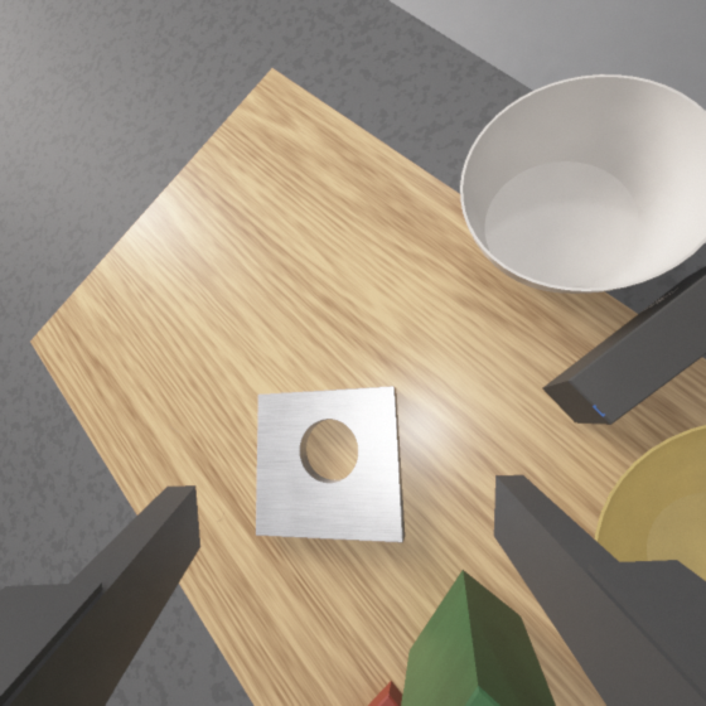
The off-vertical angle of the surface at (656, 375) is 90°.
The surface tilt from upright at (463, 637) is 0°.
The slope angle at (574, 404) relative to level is 90°.
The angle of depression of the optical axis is 72°.
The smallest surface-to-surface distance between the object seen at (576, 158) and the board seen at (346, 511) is 85 mm.
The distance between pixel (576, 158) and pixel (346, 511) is 248 mm.
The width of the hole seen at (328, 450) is 37 mm.
